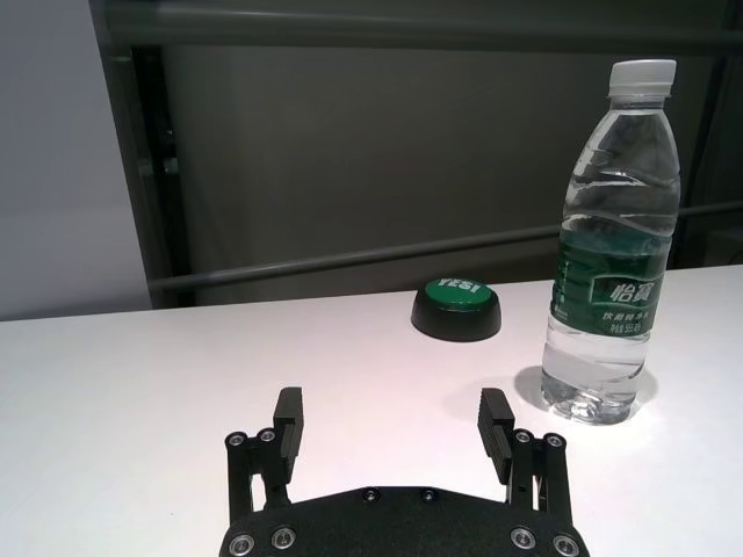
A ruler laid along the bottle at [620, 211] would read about 22.1 centimetres.
